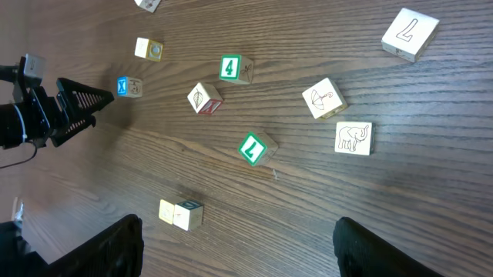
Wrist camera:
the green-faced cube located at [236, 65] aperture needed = 4.0 cm.
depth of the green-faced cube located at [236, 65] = 29.5 cm.
